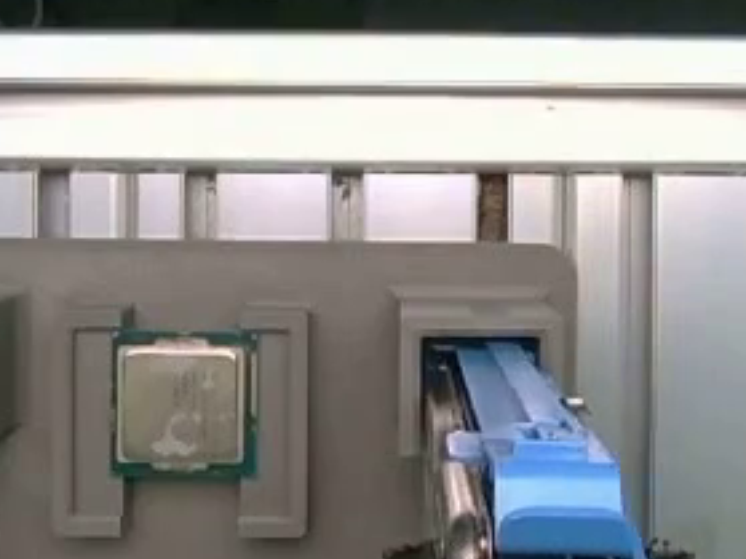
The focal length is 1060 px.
[INFO] camera depth of the processor chip: 267 mm
[INFO] grip width for the processor chip: 34 mm
